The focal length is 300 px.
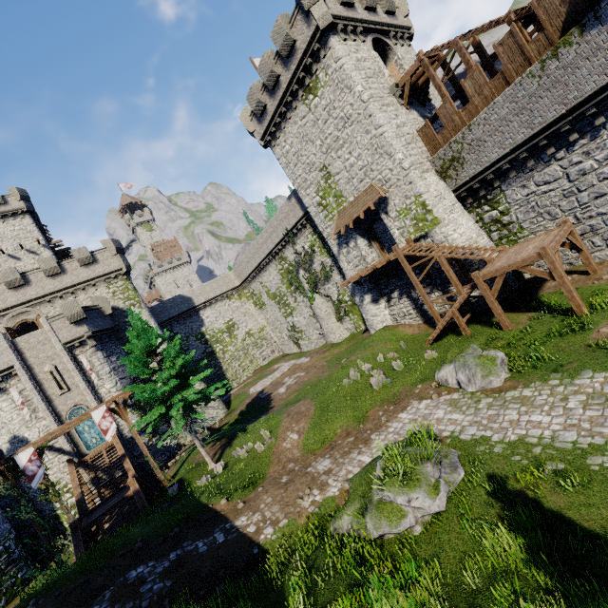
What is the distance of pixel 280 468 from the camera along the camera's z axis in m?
15.0

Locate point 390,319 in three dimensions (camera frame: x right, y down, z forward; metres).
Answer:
(7.26, 1.31, 25.41)

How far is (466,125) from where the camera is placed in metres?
17.2

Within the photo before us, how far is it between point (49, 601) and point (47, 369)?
67.6 feet

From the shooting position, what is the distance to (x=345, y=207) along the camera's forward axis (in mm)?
23781

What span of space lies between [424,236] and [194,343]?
113 ft

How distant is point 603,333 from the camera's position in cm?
1097

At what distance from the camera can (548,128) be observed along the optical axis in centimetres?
1435

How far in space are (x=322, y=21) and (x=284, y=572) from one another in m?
26.7

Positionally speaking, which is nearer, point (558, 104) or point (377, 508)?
point (377, 508)

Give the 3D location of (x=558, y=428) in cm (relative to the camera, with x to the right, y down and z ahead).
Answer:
(711, 349, 850)

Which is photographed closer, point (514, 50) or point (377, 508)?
point (377, 508)

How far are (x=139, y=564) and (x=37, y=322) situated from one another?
27513 mm

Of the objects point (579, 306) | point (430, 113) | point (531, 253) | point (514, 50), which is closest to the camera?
point (579, 306)

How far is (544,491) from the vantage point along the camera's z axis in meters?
7.12

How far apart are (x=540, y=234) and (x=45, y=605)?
83.8 feet

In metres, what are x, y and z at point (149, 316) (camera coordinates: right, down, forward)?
(-17.23, 1.43, 33.94)

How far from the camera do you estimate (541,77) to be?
13570 millimetres

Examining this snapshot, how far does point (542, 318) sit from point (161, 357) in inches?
839

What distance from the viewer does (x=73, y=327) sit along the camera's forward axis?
2708 centimetres

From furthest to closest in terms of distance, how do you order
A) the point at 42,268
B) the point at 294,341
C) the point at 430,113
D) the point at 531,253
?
the point at 294,341, the point at 42,268, the point at 430,113, the point at 531,253

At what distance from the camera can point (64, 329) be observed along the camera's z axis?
26688 millimetres

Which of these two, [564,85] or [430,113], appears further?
[430,113]
